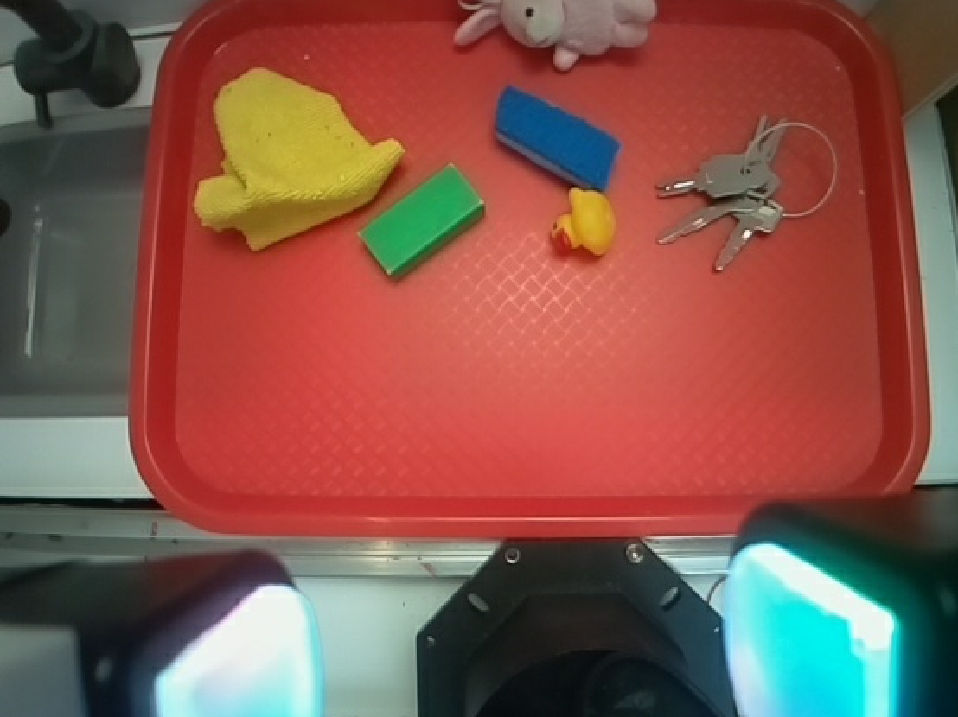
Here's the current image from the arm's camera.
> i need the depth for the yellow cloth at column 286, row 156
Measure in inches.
It's 10.6 in away.
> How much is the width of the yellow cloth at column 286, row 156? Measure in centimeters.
Around 7.8 cm across.
